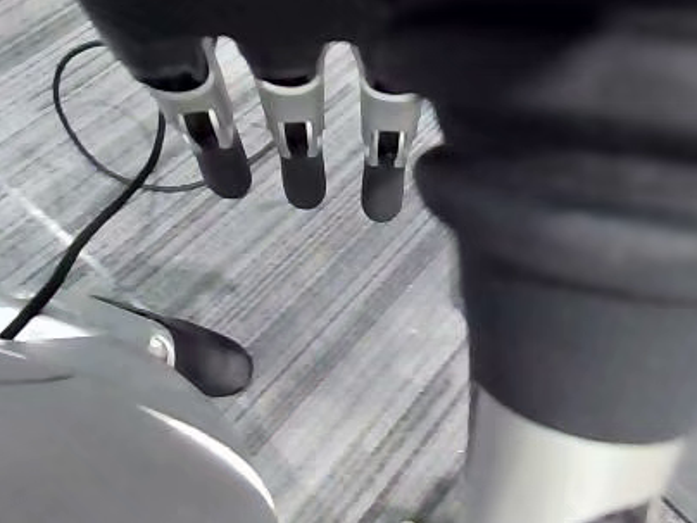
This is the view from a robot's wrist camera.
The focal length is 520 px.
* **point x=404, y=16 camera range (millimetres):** 69
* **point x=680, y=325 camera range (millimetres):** 75
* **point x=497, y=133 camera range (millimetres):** 66
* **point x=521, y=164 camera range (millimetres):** 66
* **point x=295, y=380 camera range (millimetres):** 585
